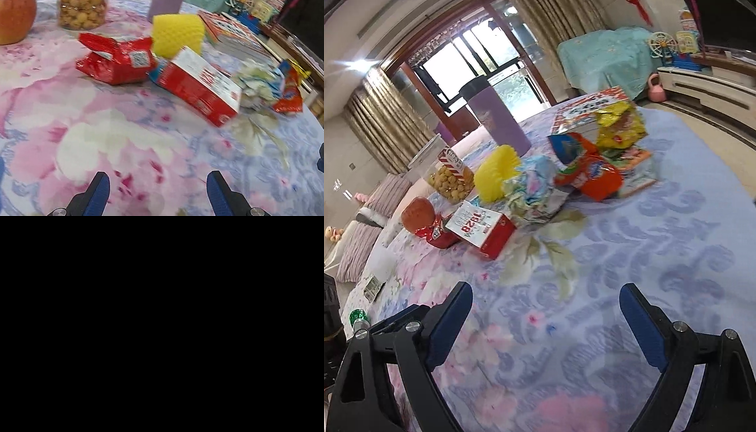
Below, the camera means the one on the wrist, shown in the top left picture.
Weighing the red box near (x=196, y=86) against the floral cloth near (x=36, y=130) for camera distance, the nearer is the floral cloth.
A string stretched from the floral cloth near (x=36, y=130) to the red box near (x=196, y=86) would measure 172 mm.
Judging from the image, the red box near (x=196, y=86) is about 94 mm long.
